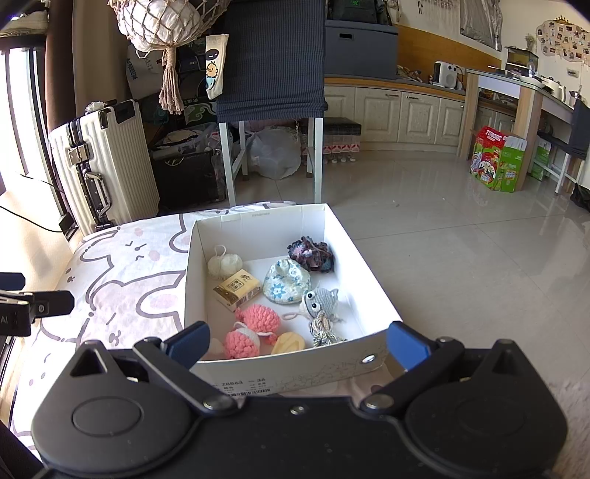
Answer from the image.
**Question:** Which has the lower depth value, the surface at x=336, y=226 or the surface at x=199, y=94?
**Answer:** surface at x=336, y=226

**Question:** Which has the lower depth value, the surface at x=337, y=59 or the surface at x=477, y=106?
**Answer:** surface at x=337, y=59

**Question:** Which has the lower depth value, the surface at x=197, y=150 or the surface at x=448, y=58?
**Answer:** surface at x=197, y=150

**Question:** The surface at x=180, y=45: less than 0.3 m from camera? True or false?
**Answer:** False.

